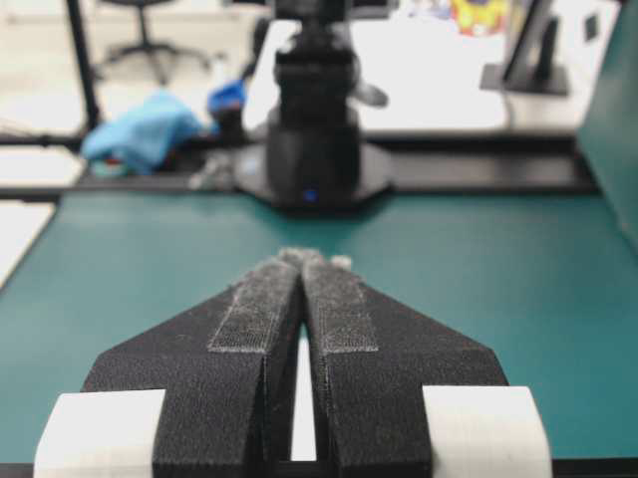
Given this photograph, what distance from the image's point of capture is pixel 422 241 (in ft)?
2.340

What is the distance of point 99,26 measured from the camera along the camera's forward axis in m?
4.233

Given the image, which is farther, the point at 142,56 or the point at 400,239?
the point at 142,56

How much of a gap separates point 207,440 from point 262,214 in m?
0.693

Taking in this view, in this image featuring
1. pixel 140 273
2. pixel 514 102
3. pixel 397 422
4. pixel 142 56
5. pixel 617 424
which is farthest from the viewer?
pixel 142 56

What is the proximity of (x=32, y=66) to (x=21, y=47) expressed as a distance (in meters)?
0.420

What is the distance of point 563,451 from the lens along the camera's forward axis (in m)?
0.468

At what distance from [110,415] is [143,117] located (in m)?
0.803

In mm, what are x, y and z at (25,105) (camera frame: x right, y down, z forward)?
(-1388, -689, 3104)

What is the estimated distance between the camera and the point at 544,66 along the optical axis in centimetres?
101.7

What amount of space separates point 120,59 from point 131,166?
3.109 metres

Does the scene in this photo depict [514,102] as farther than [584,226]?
Yes

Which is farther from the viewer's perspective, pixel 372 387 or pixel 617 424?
pixel 617 424

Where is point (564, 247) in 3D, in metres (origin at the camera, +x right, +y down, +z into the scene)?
(0.272, -0.001, 0.705)

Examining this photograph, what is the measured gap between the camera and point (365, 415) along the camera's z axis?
0.251ft

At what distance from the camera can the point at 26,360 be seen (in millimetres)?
549

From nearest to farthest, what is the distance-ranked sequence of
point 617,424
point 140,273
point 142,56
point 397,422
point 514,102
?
point 397,422 → point 617,424 → point 140,273 → point 514,102 → point 142,56

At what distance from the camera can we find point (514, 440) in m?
0.076

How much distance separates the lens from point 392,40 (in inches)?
47.69

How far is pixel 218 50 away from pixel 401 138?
123.59 inches

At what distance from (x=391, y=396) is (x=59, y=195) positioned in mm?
793

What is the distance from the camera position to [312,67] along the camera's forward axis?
662mm

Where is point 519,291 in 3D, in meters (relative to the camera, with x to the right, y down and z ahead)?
(0.201, 0.042, 0.636)
